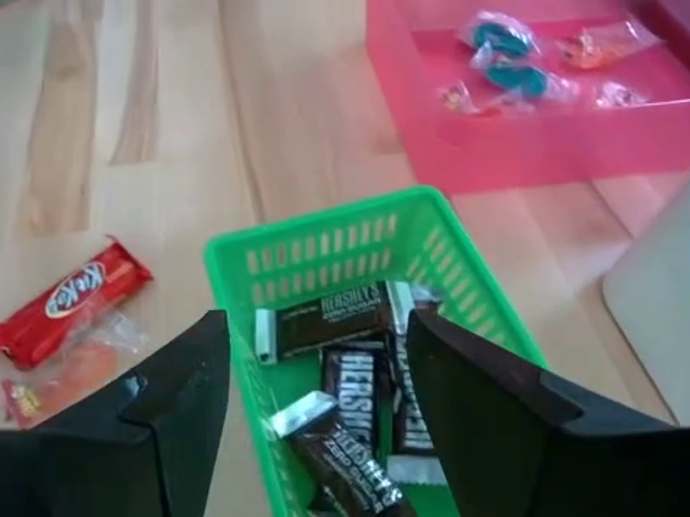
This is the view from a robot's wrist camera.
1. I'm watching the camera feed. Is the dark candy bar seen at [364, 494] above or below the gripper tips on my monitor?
below
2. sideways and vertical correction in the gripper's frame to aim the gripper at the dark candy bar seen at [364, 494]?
right by 1.9 cm, down by 9.3 cm
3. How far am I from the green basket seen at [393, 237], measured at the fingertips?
13.4 cm
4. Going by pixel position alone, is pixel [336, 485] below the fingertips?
yes
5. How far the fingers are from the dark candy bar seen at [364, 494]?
10.3 cm
